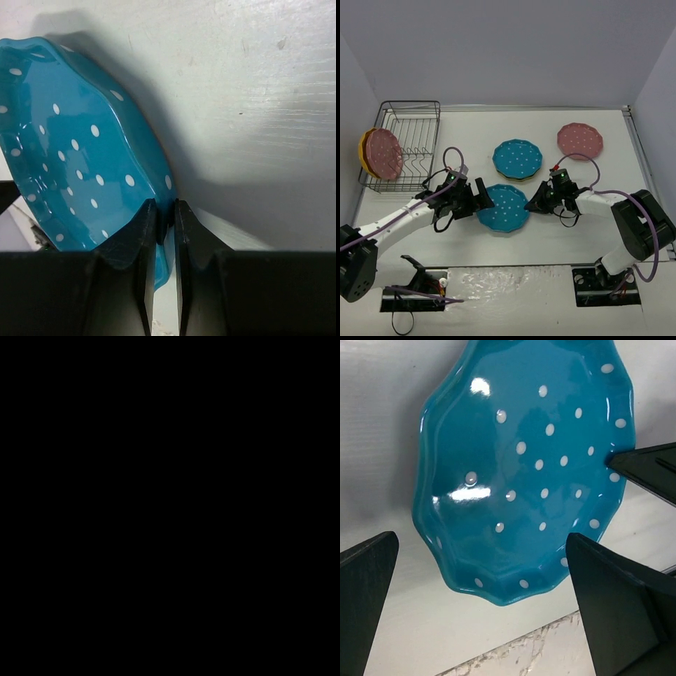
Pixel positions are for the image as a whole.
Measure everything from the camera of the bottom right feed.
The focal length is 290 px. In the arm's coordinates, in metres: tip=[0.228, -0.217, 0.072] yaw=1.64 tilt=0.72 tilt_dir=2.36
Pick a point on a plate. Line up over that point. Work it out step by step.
Plate: at (532, 456)
Where the gripper would land: (444, 505)
Error right in the picture: about 0.071 m
Error up in the picture: about 0.022 m
Picture right, in the arm's axes = (cos(yaw), sin(yaw)) = (cos(1.64), sin(1.64)) = (-0.069, 0.998)
Picture up, in the arm's axes = (-sin(yaw), cos(yaw)) = (-0.998, -0.069)
Move = error right * picture right + error up * picture up = 0.071 * (-0.069, 0.998) + 0.022 * (-0.998, -0.069) = (-0.027, 0.069) m
Target = tip + move = (0.228, -0.217) + (-0.027, 0.069) = (0.201, -0.148) m
Distance to move = sqrt((-0.027)^2 + 0.069^2) = 0.074 m
Lined up before the move (within 0.02 m)? 0.074 >= 0.02, so no
